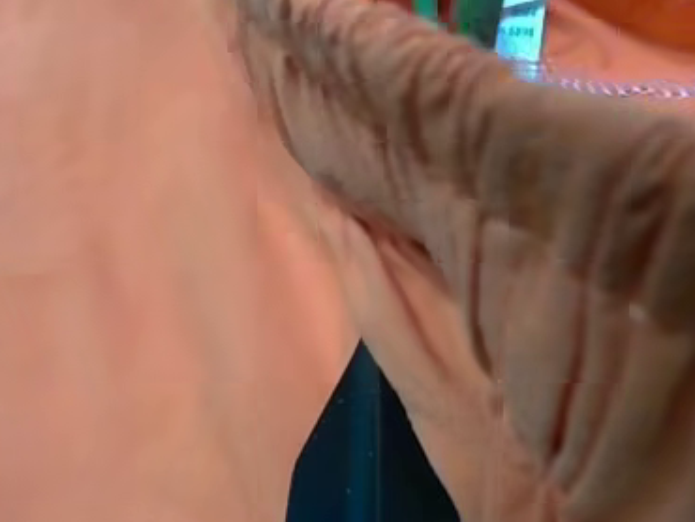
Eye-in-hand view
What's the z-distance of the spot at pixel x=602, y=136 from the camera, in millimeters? 63 mm
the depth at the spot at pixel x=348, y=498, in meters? 0.064 m
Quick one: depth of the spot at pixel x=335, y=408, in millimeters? 71 mm
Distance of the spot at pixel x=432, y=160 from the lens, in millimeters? 67 mm
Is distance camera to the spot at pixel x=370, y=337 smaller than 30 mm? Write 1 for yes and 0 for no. 0
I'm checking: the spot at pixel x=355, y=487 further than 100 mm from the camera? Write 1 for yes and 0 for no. 0
